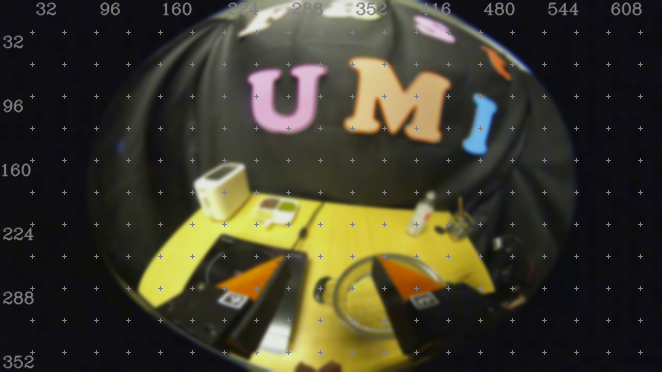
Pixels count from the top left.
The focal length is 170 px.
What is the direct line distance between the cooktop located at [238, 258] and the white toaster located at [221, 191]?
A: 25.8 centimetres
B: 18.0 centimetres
A

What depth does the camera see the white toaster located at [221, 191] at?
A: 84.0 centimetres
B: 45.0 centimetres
B

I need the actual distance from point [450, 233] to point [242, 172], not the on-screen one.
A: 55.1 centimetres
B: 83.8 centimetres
B

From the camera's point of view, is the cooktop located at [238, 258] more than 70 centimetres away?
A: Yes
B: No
B

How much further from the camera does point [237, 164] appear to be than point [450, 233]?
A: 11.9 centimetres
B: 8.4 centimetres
A

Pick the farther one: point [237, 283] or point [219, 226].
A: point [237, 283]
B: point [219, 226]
B

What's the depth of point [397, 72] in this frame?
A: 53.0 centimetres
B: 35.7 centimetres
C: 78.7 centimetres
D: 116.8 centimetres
B

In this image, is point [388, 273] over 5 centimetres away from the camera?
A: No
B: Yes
B

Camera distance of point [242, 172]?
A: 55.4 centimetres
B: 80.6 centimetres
A

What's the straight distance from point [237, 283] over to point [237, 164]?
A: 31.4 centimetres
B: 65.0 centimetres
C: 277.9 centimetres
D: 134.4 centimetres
B

